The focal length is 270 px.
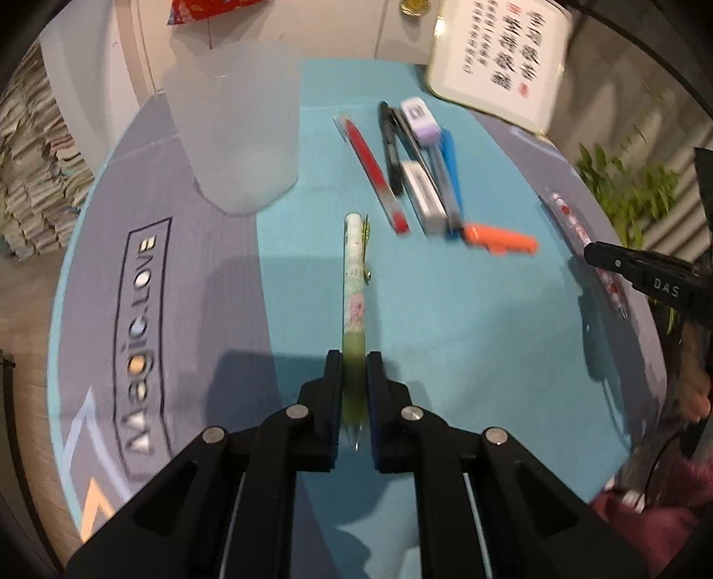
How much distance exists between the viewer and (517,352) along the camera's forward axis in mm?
143

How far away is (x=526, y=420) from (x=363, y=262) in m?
0.136

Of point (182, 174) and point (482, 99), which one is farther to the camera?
point (482, 99)

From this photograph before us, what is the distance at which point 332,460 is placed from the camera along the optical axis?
0.065m

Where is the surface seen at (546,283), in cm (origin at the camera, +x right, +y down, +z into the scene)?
(14.1, -0.5, 17.0)

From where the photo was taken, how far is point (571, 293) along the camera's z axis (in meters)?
0.170

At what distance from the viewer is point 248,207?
158mm

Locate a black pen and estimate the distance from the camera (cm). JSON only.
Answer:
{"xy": [390, 147], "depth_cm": 19.8}

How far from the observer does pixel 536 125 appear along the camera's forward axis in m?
0.275

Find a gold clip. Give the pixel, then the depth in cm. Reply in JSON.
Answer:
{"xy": [365, 231], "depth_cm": 16.3}

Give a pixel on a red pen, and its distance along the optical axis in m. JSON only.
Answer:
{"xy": [374, 172], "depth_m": 0.184}

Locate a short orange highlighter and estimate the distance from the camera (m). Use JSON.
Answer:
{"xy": [499, 239], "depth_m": 0.170}

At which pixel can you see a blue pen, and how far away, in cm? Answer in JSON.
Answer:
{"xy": [451, 178], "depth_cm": 19.0}

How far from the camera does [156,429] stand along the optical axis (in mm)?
97

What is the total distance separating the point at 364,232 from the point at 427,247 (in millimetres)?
41

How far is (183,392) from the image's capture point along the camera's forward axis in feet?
0.359

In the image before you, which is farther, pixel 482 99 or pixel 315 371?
pixel 482 99

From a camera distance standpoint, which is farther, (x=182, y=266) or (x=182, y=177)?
(x=182, y=177)

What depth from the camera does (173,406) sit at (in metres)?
0.105

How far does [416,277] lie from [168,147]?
0.813ft

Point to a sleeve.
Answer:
(657, 512)

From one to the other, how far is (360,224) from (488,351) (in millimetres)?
106

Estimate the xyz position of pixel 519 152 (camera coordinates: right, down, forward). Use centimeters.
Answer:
(18.9, -16.2, 24.9)
